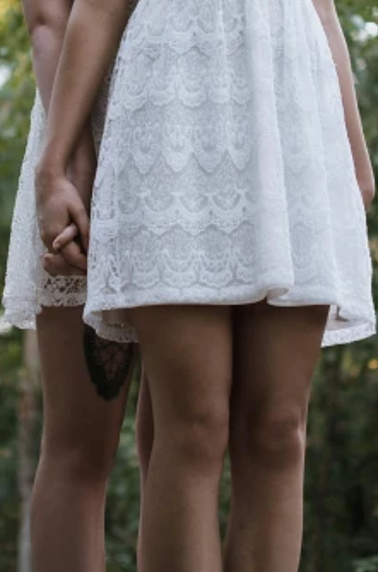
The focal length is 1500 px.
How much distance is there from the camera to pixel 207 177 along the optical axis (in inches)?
85.1

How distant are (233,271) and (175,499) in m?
0.33

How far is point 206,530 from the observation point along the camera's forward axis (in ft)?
7.11

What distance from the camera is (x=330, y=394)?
22.1 ft

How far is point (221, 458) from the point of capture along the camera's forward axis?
2236 millimetres

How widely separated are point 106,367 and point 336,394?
14.0 ft

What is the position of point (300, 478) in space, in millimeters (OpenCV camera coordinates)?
(165, 284, 2267)

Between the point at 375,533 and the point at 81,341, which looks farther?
the point at 375,533

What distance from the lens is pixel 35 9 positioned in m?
2.50

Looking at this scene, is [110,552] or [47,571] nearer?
[47,571]

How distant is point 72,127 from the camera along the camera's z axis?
2.31 m

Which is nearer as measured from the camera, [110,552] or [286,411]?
[286,411]

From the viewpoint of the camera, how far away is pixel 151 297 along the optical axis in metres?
2.11

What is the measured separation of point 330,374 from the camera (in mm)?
6880

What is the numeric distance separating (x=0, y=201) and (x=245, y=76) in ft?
43.9

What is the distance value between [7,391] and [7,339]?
1107 millimetres

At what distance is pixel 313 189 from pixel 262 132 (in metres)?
0.12

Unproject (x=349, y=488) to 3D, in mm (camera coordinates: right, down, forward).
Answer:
(783, 981, 7438)

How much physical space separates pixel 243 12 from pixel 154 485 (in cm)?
70

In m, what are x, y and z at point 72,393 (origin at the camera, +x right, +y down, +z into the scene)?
(-0.19, 0.17, 2.45)

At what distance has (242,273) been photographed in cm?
212
